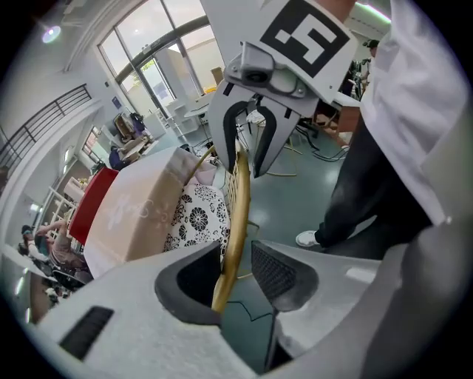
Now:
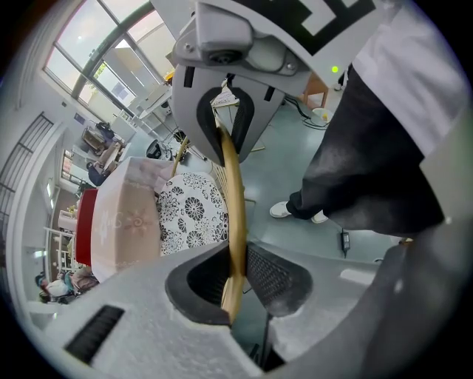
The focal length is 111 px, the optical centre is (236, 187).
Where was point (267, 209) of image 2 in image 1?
[294, 237]
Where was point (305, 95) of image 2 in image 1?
[336, 132]
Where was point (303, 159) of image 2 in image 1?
[331, 192]
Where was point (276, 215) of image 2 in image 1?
[302, 244]
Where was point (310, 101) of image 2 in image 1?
[340, 138]
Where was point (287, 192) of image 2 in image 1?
[314, 221]
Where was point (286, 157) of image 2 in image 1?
[315, 187]
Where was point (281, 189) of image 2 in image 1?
[308, 218]
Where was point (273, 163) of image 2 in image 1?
[303, 192]
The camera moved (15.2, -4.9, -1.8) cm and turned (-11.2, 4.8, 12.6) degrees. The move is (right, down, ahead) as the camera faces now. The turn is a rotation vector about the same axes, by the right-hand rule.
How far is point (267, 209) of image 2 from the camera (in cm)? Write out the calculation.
Same point in image 1: (294, 237)
Lens distortion: too large to triangulate
Depth by eye: about 77.9 cm
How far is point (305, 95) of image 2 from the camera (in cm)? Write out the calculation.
Same point in image 1: (336, 132)
Lens distortion: too large to triangulate
Depth by eye: about 97.7 cm
